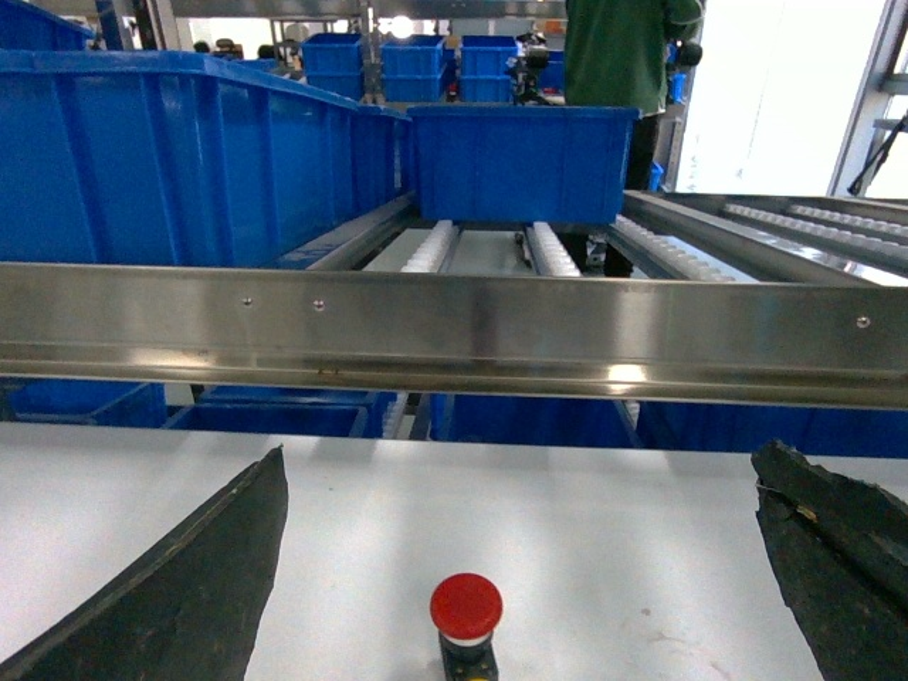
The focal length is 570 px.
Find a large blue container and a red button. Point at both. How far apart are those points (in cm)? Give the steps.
Large blue container: at (168, 156), depth ≈ 42.0 cm
Red button: at (464, 606), depth ≈ 29.7 cm
Difference in the image plane ≈ 35.4 cm
Depth difference = 42.0 - 29.7 = 12.3 cm
Total distance = sqrt(difference in the image plane^2 + depth difference^2) = sqrt(35.4^2 + 12.3^2) = 37.5 cm
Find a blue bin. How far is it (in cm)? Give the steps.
Pixel: (471, 148)
Edges: (418, 161), (625, 166)
Size in pixels = sqrt((625 - 418)^2 + (166 - 161)^2) = 207 px
True size ≈ 32.2 cm
Depth = focal length * true size / size in pixels = 570 * 32.2 / 207 = 88.7 cm
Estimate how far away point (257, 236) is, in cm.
51.8
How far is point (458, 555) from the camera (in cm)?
41.6
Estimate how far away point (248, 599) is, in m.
0.087
